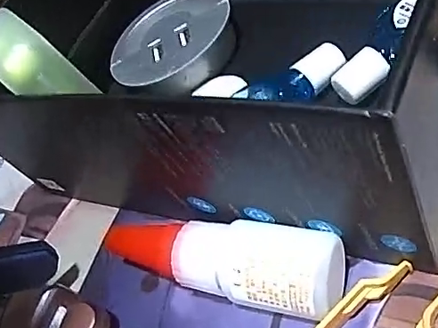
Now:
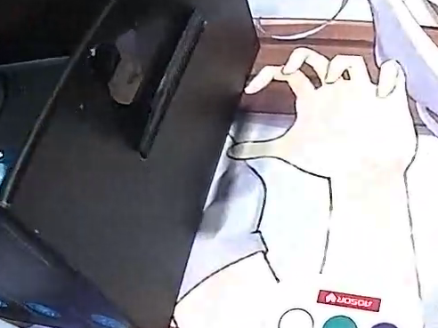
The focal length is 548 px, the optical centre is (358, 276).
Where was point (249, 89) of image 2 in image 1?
out of view
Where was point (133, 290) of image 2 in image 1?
[434, 215]
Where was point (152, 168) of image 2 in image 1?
out of view
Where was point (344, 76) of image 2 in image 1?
out of view
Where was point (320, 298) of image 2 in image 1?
out of view
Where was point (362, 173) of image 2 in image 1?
out of view
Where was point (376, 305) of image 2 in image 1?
out of view
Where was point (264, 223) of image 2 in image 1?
out of view
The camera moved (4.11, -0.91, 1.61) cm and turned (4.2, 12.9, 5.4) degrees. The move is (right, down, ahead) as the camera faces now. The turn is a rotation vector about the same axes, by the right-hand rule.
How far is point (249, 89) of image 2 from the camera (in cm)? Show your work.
In image 1: out of view, so can't triangulate
Estimated depth ~ 17.9 cm
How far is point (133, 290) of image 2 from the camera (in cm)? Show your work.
In image 1: (434, 215)
Lens distortion: too large to triangulate
Estimated depth ~ 12.3 cm
